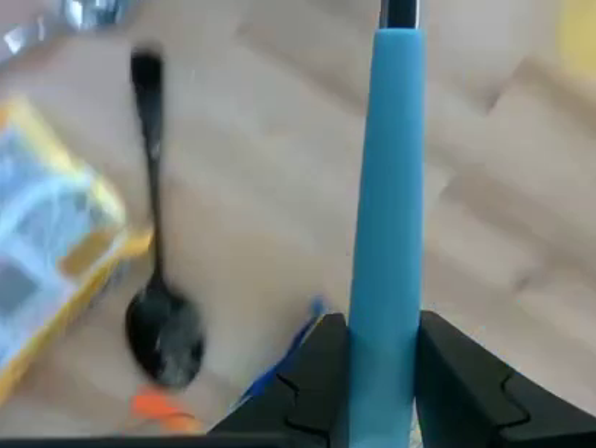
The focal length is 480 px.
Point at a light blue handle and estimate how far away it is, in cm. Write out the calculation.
Pixel: (390, 227)
Endpoints: (355, 242), (422, 246)
Apparent span = √((422 − 355)² + (246 − 242)²) = 67 px
Physical span ≈ 1.4 cm
Distance = focal length × physical span ÷ apparent span = 480 × 1.4 ÷ 67 = 10.0 cm
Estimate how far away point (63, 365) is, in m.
0.285
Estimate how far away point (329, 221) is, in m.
0.288
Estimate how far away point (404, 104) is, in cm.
9.9
